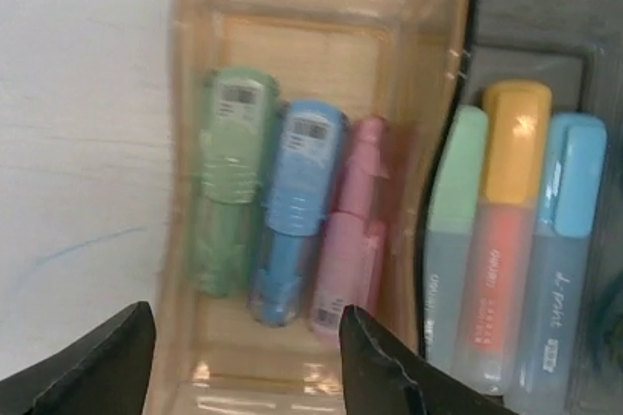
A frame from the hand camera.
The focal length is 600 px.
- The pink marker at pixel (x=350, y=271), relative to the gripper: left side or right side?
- Should be right.
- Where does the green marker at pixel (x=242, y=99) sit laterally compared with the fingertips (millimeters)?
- 5 millimetres to the left, roughly.
